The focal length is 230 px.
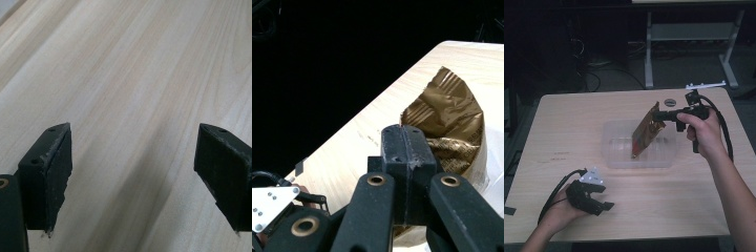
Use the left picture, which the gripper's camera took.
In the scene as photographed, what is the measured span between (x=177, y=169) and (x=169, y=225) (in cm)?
3.0

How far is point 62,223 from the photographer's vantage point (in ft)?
0.365

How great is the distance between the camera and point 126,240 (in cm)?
11.4

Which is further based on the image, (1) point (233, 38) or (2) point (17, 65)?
(1) point (233, 38)

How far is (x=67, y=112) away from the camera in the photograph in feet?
0.428

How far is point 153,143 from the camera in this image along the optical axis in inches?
5.21

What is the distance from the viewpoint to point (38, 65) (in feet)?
0.451

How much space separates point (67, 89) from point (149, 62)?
5.6 cm

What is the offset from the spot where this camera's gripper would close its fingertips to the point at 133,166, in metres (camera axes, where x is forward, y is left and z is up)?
(0.012, 0.000, -0.015)

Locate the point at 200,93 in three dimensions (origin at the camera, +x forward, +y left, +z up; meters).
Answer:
(0.148, -0.047, 0.021)

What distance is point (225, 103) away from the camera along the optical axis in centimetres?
14.9

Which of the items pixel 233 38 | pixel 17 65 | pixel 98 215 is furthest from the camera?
pixel 233 38

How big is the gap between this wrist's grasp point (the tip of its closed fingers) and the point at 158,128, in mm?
27

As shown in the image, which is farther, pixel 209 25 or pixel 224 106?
pixel 209 25

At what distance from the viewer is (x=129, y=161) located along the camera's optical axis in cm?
12.7

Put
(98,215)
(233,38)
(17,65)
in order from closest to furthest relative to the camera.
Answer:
(98,215) → (17,65) → (233,38)

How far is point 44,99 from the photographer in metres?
0.131

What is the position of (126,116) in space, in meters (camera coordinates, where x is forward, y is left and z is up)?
(0.135, 0.000, 0.006)

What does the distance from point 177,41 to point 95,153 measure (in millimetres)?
97

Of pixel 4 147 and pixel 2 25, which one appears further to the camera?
pixel 2 25

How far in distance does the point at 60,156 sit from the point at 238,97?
125mm

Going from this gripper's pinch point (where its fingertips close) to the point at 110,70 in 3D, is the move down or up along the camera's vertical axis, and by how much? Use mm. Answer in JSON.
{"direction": "up", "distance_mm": 42}

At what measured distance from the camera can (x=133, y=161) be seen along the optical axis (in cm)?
12.7

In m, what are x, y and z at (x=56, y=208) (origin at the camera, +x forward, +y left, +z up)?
(0.074, 0.023, -0.027)

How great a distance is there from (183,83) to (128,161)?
0.063 m

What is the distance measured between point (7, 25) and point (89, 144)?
0.313ft

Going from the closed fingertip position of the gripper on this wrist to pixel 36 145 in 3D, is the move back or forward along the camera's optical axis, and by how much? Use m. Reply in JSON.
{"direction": "back", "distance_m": 0.039}
